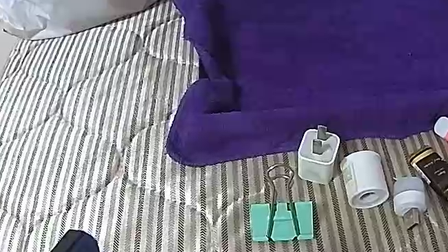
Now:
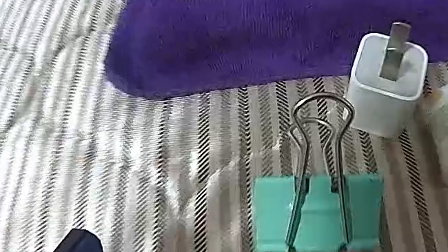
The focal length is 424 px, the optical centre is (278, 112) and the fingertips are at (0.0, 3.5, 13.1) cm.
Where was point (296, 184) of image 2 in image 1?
[270, 207]
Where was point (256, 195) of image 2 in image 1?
[251, 213]
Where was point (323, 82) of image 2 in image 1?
[286, 155]
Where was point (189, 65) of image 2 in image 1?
[215, 149]
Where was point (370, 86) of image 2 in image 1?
[306, 158]
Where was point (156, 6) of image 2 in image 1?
[195, 119]
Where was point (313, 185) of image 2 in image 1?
[279, 207]
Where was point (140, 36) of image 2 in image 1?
[186, 135]
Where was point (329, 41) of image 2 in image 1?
[289, 134]
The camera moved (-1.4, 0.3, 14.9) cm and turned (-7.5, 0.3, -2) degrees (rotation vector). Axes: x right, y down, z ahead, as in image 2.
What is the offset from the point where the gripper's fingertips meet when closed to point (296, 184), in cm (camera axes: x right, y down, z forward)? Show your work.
In image 1: (270, 207)
Lens distortion: small
Without the rotation = (270, 207) rotated by (7.5, -0.3, 2) degrees = (266, 150)
Shift in y = 150 - 184 = -34 px
Pixels from centre = 150 - 112 = 38 px
Depth = (focal length × move down - pixels from centre × move ahead) / shift = (424 × 0.3 - 38 × 14.9) / (-34) = (127.2 - 566.2) / (-34) = -439 / (-34) = 12.9 cm
Right of the camera = (x - centre x) × depth / focal length = (296 - 278) × 12.9 / 424 = 0.5 cm
Down from the camera = (y - centre y) × depth / focal length = (184 - 112) × 12.9 / 424 = 2.2 cm
From the fingertips = (right, down, depth) - fingertips = (0.5, 2.2, 12.9) - (0.0, 3.5, 13.1) = (0.5, -1.3, -0.2) cm
If I closed now, would that point be between the fingertips? maybe
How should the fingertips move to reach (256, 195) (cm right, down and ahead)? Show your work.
In image 1: (251, 213)
Lens distortion: small
Without the rotation = (251, 213) rotated by (7.5, -0.3, 2) degrees = (247, 155)
Shift in y = 155 - 195 = -40 px
Pixels from centre = 155 - 112 = 43 px
Depth = (focal length × move down - pixels from centre × move ahead) / shift = (424 × 0.3 - 43 × 14.9) / (-40) = (127.2 - 640.7) / (-40) = -513.5 / (-40) = 12.8 cm
Right of the camera = (x - centre x) × depth / focal length = (256 - 278) × 12.8 / 424 = -0.7 cm
Down from the camera = (y - centre y) × depth / focal length = (195 - 112) × 12.8 / 424 = 2.5 cm
From the fingertips = (right, down, depth) - fingertips = (-0.7, 2.5, 12.8) - (0.0, 3.5, 13.1) = (-0.7, -1.0, -0.3) cm
If I closed now, would that point be between the fingertips? yes
